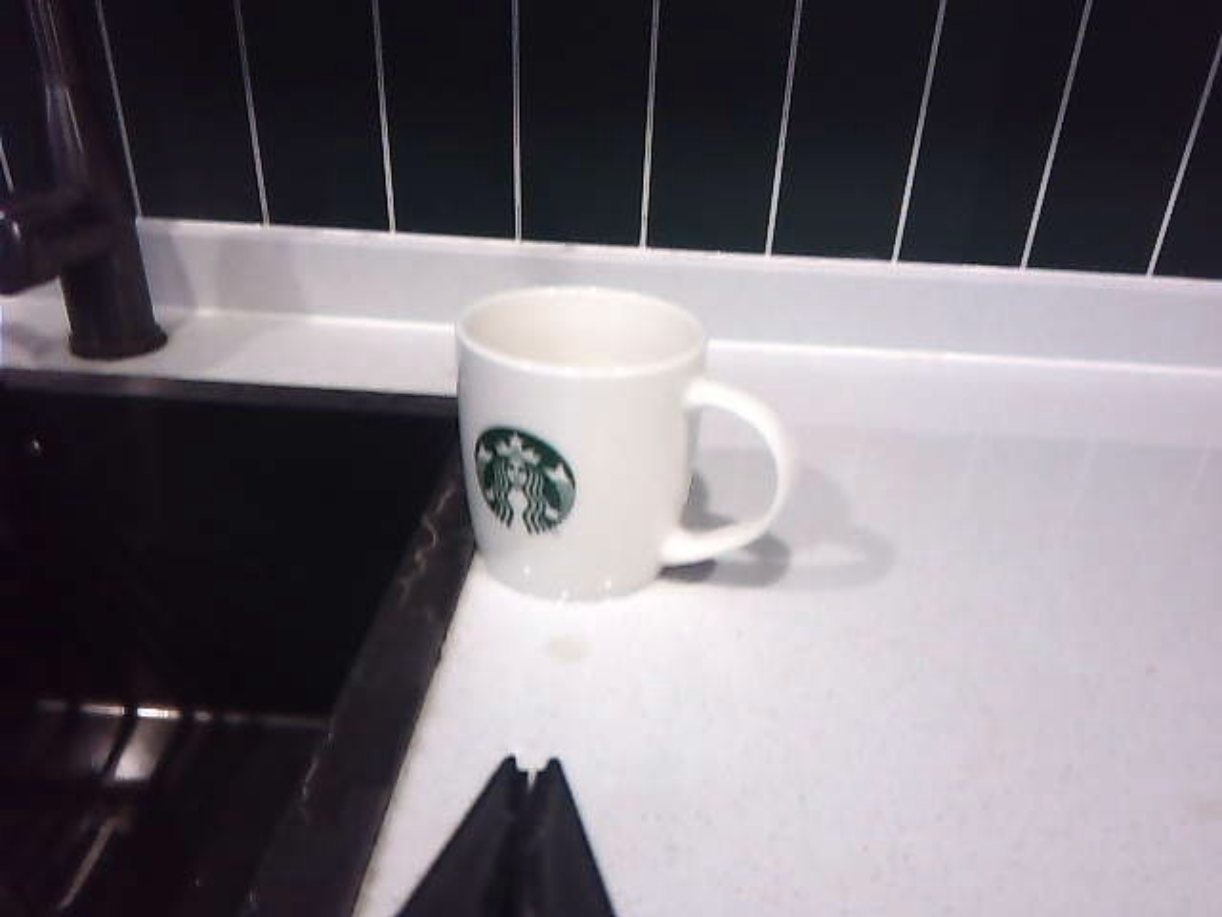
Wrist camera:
| width of the mug seen at (585, 442) in scene | 0.107 m |
| the sink seen at (193, 572) depth estimate | 0.474 m |
| depth at the white counter seen at (919, 686) | 0.277 m |
